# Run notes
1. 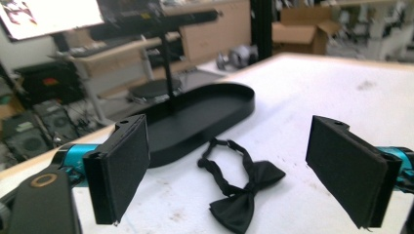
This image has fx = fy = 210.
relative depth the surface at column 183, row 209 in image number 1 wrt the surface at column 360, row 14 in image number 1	-3.1 metres
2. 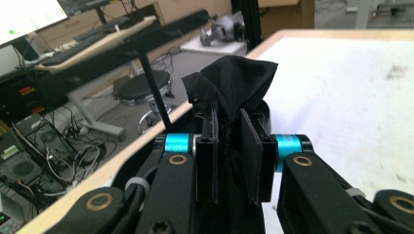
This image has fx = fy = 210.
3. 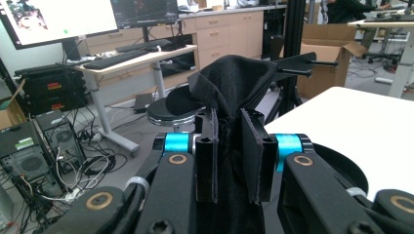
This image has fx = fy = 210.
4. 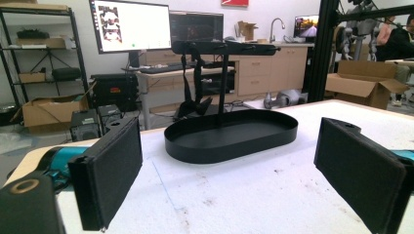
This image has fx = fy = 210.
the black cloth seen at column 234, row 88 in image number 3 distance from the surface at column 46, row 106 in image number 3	2.7 metres
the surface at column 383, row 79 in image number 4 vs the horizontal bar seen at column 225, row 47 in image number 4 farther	the surface at column 383, row 79 in image number 4
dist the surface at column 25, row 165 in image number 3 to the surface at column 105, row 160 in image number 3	0.5 metres
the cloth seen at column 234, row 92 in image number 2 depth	0.1 metres
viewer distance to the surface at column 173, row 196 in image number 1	0.3 metres
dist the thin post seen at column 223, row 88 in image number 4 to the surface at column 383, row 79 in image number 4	2.0 metres
